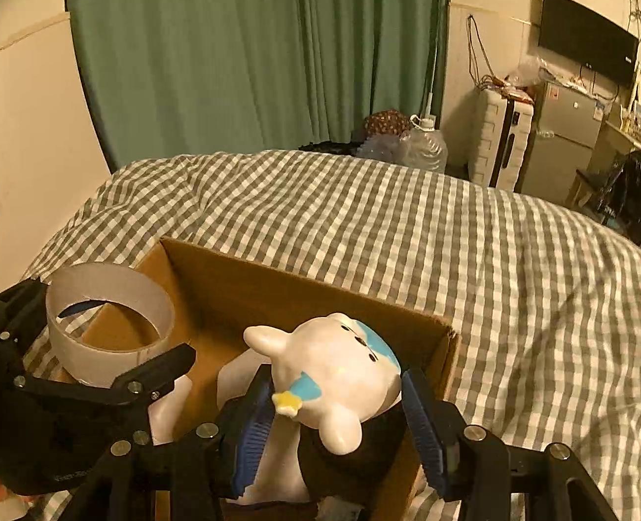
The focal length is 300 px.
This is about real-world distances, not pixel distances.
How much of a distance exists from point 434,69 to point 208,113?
1.40 meters

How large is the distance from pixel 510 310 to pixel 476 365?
0.06m

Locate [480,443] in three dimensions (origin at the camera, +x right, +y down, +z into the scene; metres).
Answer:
(0.042, 0.048, 0.062)

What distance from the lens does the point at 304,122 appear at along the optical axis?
1946 millimetres

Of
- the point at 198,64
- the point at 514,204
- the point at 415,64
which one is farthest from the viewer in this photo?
the point at 415,64

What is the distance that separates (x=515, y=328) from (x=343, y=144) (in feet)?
6.85

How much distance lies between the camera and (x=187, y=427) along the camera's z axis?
0.659 ft

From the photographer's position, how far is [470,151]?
156.8cm

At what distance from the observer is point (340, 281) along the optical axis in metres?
0.28

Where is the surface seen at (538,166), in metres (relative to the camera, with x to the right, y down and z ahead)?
(1.164, -0.556, 1.292)

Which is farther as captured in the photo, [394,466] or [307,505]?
[307,505]

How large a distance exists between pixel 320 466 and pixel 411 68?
2.12 m

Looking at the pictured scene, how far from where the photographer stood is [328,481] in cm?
15.2

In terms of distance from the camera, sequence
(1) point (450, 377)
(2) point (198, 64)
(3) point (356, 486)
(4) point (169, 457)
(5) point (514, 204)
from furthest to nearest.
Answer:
(2) point (198, 64), (5) point (514, 204), (3) point (356, 486), (1) point (450, 377), (4) point (169, 457)

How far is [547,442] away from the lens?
0.14 m

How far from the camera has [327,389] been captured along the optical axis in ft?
0.31

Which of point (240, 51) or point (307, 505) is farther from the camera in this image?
point (240, 51)

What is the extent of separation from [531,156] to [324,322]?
5.665 ft

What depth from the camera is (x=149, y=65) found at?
713mm

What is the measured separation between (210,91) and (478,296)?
1199 mm

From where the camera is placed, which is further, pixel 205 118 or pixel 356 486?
pixel 205 118

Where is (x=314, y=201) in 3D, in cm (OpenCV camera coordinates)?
(-0.7, -7.1, 36.1)

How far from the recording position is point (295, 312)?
0.19 metres
